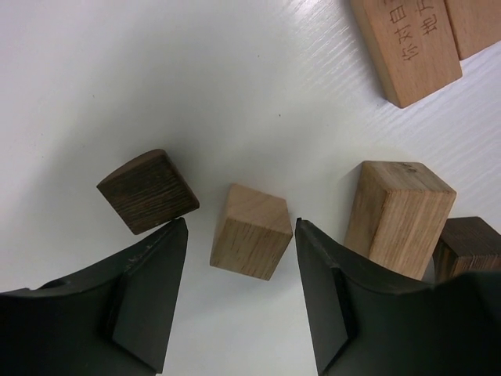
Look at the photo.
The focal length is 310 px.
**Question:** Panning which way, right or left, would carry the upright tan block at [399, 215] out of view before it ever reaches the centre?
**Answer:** Left

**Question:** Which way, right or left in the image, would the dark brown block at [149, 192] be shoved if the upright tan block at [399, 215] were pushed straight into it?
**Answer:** Left

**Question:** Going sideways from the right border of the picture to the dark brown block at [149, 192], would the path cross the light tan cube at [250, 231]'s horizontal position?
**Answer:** Yes

